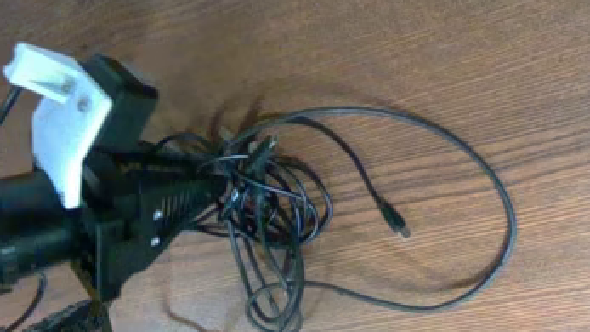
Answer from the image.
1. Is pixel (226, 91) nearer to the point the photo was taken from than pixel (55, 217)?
Nope
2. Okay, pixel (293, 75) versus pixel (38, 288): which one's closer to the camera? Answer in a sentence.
It's pixel (293, 75).
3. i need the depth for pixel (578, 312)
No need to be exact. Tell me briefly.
32 centimeters or so.
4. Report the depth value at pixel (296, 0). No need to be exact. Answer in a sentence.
The camera is 37 centimeters from pixel (296, 0).
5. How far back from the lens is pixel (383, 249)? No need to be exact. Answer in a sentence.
The camera is 37 centimeters from pixel (383, 249).
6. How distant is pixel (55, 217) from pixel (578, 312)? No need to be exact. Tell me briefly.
Straight line: 30 centimeters.
